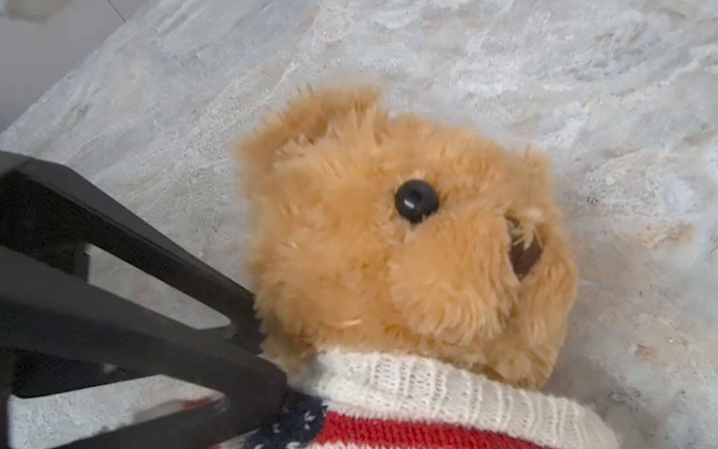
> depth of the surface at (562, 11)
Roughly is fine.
34 cm.
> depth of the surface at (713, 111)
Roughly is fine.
25 cm.
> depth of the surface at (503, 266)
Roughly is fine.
13 cm.
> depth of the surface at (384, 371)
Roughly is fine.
13 cm.
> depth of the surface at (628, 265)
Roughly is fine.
22 cm.
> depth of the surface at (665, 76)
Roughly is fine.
28 cm.
